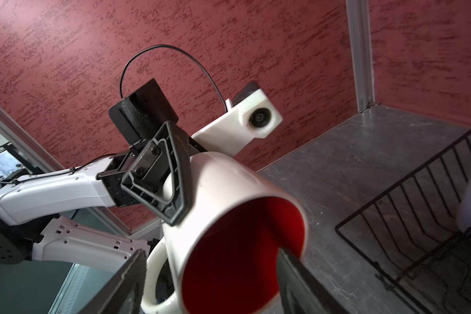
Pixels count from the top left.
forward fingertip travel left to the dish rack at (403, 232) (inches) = 7
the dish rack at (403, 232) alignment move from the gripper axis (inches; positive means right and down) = (14, 7)
